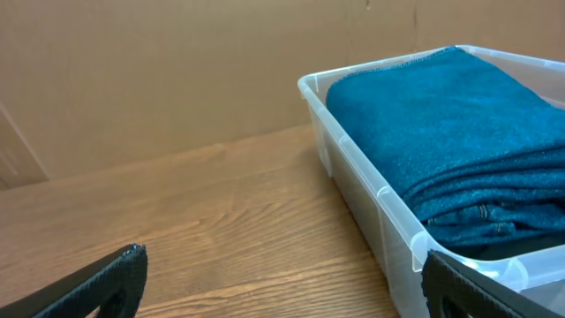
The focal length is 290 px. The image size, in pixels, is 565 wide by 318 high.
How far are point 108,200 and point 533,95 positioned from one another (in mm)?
612

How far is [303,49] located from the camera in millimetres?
562

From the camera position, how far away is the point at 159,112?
56.8 cm

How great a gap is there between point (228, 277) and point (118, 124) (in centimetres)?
42.3

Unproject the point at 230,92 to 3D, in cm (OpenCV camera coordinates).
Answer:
(-10.7, -13.5, 57.5)

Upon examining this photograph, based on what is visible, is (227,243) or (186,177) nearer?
(227,243)

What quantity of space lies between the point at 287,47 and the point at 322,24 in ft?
0.263

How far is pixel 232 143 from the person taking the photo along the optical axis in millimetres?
600

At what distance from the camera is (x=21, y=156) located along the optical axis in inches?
22.22

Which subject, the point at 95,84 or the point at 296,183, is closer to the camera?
the point at 296,183

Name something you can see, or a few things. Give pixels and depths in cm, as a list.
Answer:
- container (354, 168): 22.0 cm
- plain brown wall (177, 71): 54.0 cm

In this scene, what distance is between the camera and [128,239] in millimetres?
387

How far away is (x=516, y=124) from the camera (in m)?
0.242

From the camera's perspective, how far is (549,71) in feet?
1.064

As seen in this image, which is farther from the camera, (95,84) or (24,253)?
(95,84)

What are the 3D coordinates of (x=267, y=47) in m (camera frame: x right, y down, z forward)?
(-0.033, -0.216, 0.549)

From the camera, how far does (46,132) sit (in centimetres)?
55.1

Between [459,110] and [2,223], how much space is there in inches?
27.32
